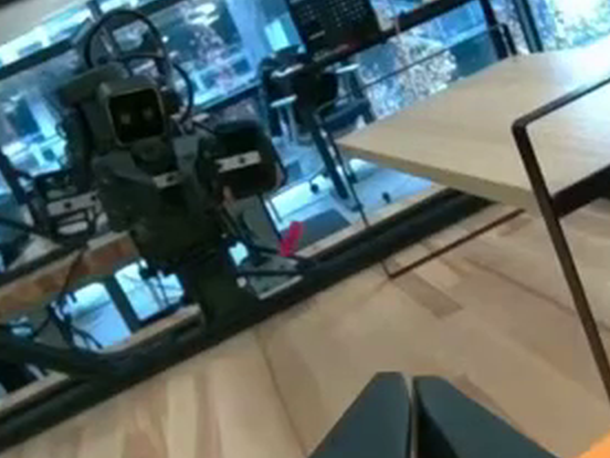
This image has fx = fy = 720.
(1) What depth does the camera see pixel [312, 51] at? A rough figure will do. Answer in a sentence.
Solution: The z-distance from the camera to pixel [312, 51] is 411 centimeters.
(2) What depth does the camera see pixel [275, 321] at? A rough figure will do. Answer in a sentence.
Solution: The z-distance from the camera to pixel [275, 321] is 75 centimeters.
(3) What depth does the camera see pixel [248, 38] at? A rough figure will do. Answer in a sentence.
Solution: The z-distance from the camera to pixel [248, 38] is 427 centimeters.
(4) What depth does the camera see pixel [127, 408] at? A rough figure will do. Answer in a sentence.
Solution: The z-distance from the camera to pixel [127, 408] is 70 centimeters.
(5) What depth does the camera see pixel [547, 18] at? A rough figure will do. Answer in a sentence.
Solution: The z-distance from the camera to pixel [547, 18] is 432 centimeters.
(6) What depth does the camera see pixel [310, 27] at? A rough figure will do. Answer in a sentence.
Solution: The z-distance from the camera to pixel [310, 27] is 408 centimeters.
